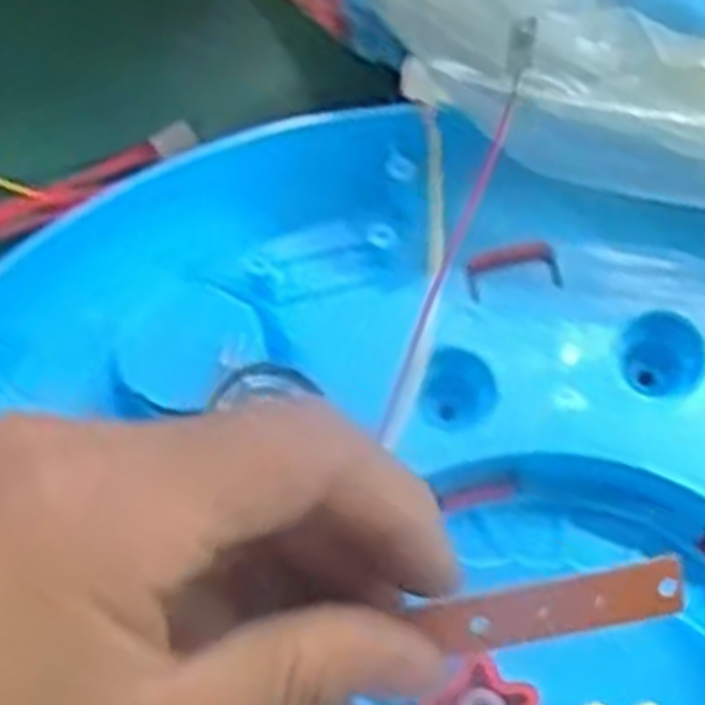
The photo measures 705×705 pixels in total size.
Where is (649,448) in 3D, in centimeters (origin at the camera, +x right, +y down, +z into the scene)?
(7.0, 2.3, 30.1)

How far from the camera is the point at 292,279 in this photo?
0.317 metres

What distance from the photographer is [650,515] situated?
0.312 metres

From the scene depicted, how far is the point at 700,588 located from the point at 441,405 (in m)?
0.077

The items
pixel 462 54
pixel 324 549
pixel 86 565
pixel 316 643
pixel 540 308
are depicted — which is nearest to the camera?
pixel 86 565

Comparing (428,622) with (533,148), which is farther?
(533,148)

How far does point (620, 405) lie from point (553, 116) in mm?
71

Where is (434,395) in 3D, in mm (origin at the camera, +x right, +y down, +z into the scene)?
(20, 11, 317)

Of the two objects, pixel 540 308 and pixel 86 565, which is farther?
pixel 540 308

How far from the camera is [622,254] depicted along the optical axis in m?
0.316

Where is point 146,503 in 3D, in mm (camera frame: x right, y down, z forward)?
(-32, 23, 199)

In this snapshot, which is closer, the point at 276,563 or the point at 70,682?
the point at 70,682

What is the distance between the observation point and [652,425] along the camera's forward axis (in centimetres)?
30.2

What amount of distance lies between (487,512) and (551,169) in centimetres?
8.6

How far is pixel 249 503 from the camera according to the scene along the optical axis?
208 mm

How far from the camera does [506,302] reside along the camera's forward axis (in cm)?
31.1

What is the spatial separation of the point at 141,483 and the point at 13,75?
0.222 meters

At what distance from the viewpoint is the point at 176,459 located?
205mm

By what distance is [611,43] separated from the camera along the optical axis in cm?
27.6

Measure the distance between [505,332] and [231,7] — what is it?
14.5cm

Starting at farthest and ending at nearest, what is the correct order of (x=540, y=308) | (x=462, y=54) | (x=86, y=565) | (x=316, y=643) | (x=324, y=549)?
(x=540, y=308)
(x=462, y=54)
(x=324, y=549)
(x=316, y=643)
(x=86, y=565)

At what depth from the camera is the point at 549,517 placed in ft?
1.036

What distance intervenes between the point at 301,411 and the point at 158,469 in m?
0.029
